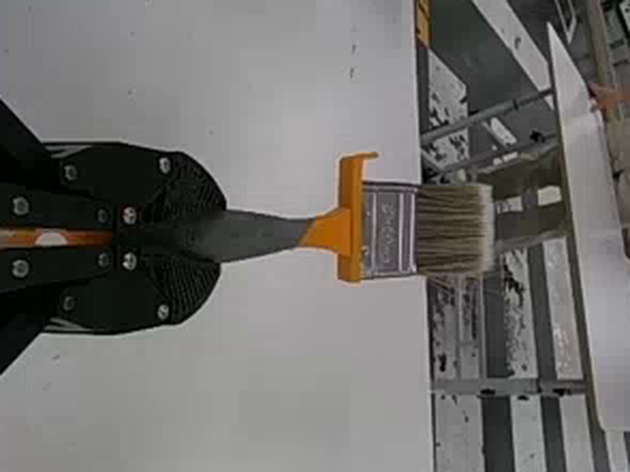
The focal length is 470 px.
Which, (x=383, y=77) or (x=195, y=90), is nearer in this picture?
(x=195, y=90)

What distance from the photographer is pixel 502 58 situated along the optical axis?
3464 mm

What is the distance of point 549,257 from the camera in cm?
315.8

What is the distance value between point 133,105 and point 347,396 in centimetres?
30.6

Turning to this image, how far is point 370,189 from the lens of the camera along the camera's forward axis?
0.756 feet

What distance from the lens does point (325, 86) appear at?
20.08 inches

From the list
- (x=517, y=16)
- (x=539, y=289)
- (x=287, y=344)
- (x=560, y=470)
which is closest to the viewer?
(x=287, y=344)

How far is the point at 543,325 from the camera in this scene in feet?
9.210

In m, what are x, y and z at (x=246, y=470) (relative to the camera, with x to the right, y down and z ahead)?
(-0.050, 0.175, 0.350)

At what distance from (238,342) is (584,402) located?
11.609 ft

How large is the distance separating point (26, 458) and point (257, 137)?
0.282 meters

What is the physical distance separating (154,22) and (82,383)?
0.268 m

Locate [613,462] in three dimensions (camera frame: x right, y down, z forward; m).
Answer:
(2.285, 1.739, 3.297)

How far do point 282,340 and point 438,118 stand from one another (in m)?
2.329

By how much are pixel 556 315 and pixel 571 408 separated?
0.618m

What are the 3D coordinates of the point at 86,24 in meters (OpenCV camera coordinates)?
(-0.155, -0.145, 0.334)

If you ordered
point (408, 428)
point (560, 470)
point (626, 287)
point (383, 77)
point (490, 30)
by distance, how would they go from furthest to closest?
point (490, 30) > point (560, 470) > point (626, 287) > point (383, 77) > point (408, 428)

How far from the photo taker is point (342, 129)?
515 mm

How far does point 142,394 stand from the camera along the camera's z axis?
31.1 cm

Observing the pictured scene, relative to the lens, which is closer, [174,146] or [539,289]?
[174,146]

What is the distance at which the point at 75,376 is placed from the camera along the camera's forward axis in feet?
0.939

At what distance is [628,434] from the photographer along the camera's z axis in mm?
3746

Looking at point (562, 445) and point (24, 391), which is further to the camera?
point (562, 445)
